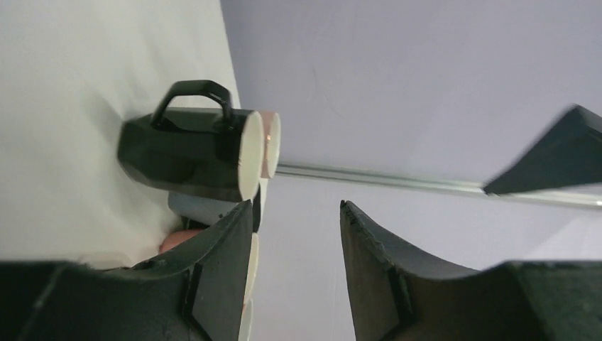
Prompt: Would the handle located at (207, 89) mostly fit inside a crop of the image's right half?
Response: no

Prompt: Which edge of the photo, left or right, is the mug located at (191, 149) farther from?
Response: right

